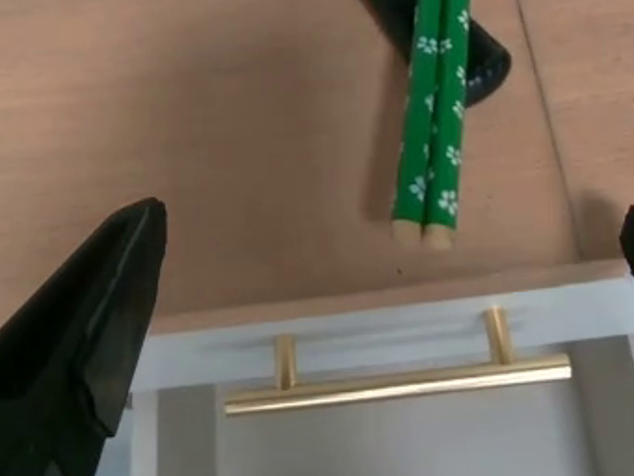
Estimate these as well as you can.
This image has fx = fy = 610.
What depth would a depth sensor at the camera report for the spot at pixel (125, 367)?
~9.9 cm

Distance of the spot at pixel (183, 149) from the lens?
~16.7 cm

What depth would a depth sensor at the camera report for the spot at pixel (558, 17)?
~16.5 cm

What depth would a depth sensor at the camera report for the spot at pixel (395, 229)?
~14.7 cm

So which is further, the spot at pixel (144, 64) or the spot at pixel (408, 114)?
the spot at pixel (144, 64)

